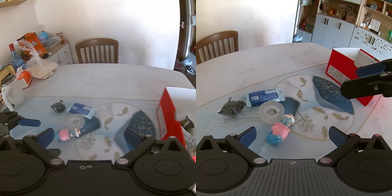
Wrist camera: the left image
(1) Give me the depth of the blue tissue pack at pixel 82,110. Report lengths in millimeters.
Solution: 365
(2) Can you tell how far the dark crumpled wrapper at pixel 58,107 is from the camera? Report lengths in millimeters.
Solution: 369
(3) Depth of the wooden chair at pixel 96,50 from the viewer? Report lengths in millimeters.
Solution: 1131
